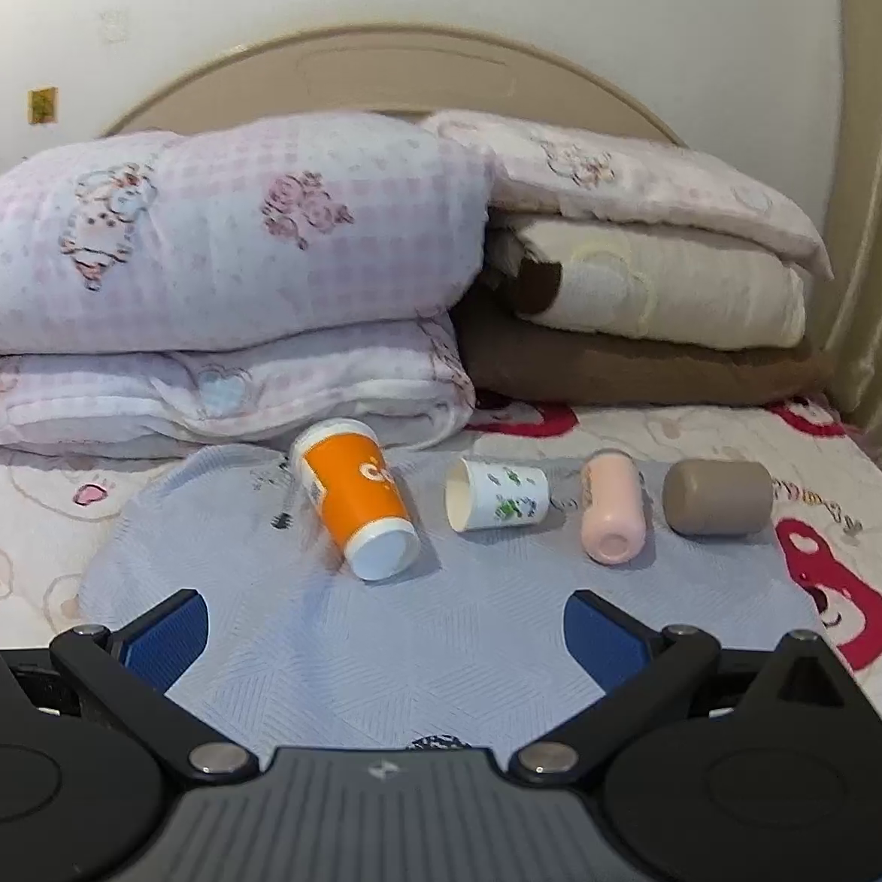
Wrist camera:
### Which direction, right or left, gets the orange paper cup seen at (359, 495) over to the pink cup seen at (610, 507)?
right

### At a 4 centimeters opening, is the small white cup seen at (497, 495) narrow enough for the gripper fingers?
no

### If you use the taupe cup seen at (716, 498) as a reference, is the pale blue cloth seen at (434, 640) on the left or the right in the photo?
left

